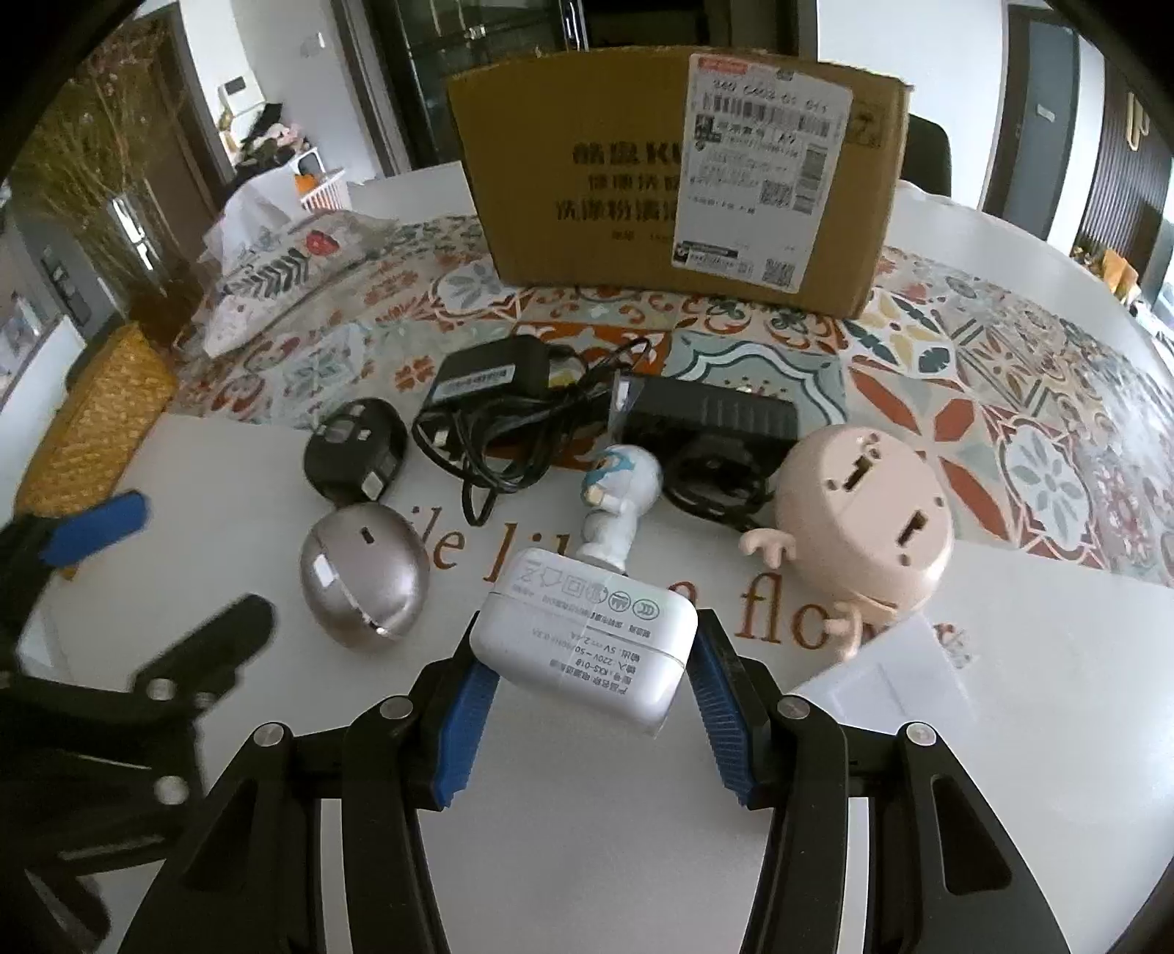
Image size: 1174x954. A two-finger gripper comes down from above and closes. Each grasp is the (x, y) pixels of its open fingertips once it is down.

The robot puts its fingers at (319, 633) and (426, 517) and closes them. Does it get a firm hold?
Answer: Yes

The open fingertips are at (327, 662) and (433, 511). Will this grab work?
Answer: Yes

